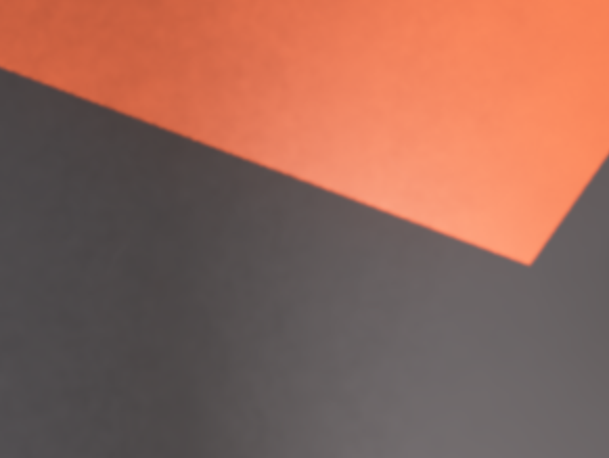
**Question:** Find the real distance, not the image one, between the spot at pixel [394, 270] and the spot at pixel [153, 300]. Tell me briefly.
**Answer:** Best guess: 7.2 centimeters.

**Question:** The spot at pixel [394, 270] nearer to the lens than the spot at pixel [446, 208]? Write 1 for yes and 0 for no.
**Answer:** 0

**Question:** What's the spatial distance between the spot at pixel [204, 93] and the spot at pixel [446, 208]? Tell me briefly.
**Answer:** The distance is about 6.9 centimeters.

**Question:** How far away from the viewer does the spot at pixel [524, 375] sit? Tell me briefly.
**Answer:** It's roughly 29.9 centimeters from the lens.

**Question:** What's the camera depth reading for the spot at pixel [153, 300]? Tell me briefly.
**Answer:** Close to 27.8 centimeters.

**Question:** How much more distant from the viewpoint is the spot at pixel [281, 348] than the spot at pixel [204, 93]? Tell me briefly.
**Answer:** The spot at pixel [281, 348] is 7.2 centimeters farther back.

